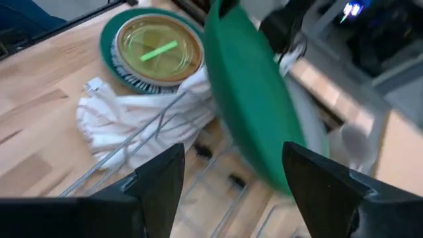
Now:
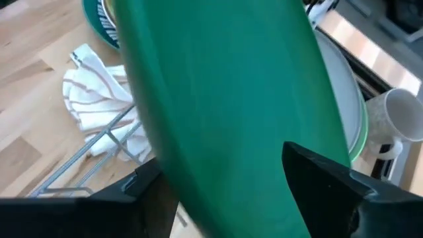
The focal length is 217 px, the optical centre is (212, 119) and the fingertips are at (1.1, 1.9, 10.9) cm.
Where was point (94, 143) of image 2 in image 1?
[109, 157]
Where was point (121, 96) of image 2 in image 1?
[127, 120]
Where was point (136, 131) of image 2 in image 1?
[138, 151]
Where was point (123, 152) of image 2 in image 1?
[125, 168]
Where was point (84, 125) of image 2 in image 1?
[96, 143]
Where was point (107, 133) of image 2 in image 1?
[123, 148]
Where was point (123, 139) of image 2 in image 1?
[128, 156]
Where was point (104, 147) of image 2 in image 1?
[110, 162]
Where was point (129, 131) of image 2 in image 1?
[134, 150]
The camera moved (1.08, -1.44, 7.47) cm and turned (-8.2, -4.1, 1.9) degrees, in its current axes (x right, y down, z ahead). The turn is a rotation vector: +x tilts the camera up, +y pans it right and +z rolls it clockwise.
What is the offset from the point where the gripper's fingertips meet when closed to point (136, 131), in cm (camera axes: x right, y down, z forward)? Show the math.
Match in image 1: (138, 151)
Lens distortion: small
With the camera's turn undone = (138, 151) rotated by (8.2, 4.1, -1.9) degrees = (156, 121)
Shift in x = 156 - 136 = 20 px
Pixels from centre = 156 - 212 = -56 px
Depth = (focal length × move right - pixels from centre × move ahead) / shift = (217 × 1.08 - (-56) × 7.47) / 20 = (234.36 - (-418.32)) / 20 = 652.68 / 20 = 32.6 cm
Right of the camera = (x - centre x) × depth / focal length = (136 - 212) × 32.6 / 217 = -11.4 cm
Down from the camera = (y - centre y) × depth / focal length = (131 - 119) × 32.6 / 217 = 1.8 cm
From the fingertips = (right, down, depth) - fingertips = (-11.4, 1.8, 32.6) - (1.1, 1.9, 10.9) = (-12.5, -0.1, 21.7) cm
Would the fingertips close on that exact spot? no
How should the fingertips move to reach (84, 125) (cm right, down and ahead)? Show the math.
Match in image 1: (96, 143)
Lens distortion: small
With the camera's turn undone = (96, 143) rotated by (8.2, 4.1, -1.9) degrees = (116, 115)
Shift in x = 116 - 84 = 32 px
Pixels from centre = 116 - 212 = -96 px
Depth = (focal length × move right - pixels from centre × move ahead) / shift = (217 × 1.08 - (-96) × 7.47) / 32 = (234.36 - (-717.12)) / 32 = 951.48 / 32 = 29.7 cm
Right of the camera = (x - centre x) × depth / focal length = (84 - 212) × 29.7 / 217 = -17.5 cm
Down from the camera = (y - centre y) × depth / focal length = (125 - 119) × 29.7 / 217 = 0.8 cm
From the fingertips = (right, down, depth) - fingertips = (-17.5, 0.8, 29.7) - (1.1, 1.9, 10.9) = (-18.6, -1.1, 18.8) cm
Would the fingertips close on that exact spot? no
